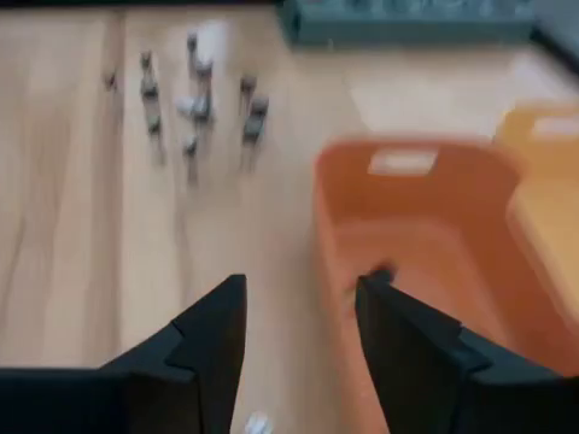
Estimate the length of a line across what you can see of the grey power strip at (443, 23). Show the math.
Actual span ≈ 31.9 cm
Edge pixels: (281, 23), (532, 23)
Span in the image = 532 - 281 = 251 px
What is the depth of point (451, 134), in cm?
39.1
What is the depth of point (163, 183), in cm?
32.1
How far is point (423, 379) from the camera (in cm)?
6.9
